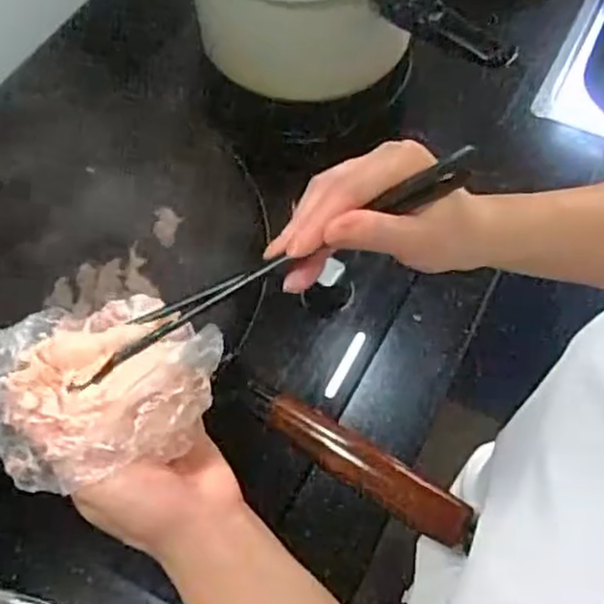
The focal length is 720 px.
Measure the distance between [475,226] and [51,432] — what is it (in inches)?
9.48

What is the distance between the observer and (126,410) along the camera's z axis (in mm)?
340

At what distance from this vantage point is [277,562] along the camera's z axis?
1.177 feet

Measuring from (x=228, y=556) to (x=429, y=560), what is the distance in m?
0.195

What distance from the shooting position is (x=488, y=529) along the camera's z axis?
1.136ft

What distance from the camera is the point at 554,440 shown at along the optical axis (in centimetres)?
34.7

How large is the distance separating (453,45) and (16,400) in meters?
0.548

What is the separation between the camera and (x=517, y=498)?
13.49 inches

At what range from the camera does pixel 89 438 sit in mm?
341

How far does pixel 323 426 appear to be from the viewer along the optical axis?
49.6 centimetres

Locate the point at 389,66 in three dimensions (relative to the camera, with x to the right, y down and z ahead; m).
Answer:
(0.089, -0.240, 0.739)

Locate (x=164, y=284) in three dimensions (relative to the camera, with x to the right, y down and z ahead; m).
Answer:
(-0.127, -0.015, 0.669)

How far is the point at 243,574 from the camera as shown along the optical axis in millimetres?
343

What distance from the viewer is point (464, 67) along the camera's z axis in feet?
2.394

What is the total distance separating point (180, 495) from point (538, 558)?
0.542 ft

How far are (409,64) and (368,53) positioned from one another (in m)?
0.044

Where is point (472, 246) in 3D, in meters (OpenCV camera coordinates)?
(0.094, -0.030, 0.398)

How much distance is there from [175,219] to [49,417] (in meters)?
0.340
